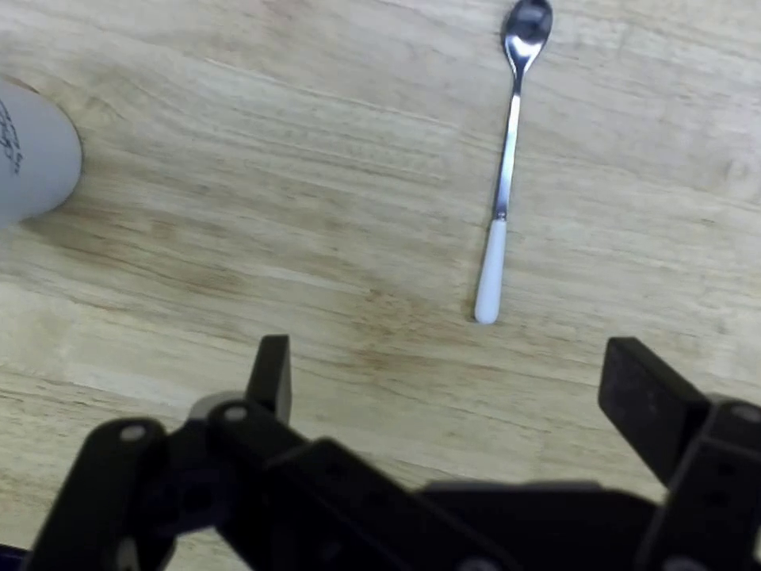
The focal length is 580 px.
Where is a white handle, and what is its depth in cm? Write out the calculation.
Location: (491, 280)
Edges: (484, 324), (499, 219)
Size in the image = √((499 - 484)² + (324 - 219)²) = 106 px
Actual size ≈ 6.0 cm
Depth = focal length · actual size / size in the image = 580 · 6.0 / 106 = 32.8 cm
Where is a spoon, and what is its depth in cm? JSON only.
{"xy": [518, 42], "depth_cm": 30.3}
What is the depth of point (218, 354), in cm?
34.7
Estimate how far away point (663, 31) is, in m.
0.309
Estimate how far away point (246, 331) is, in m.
0.344
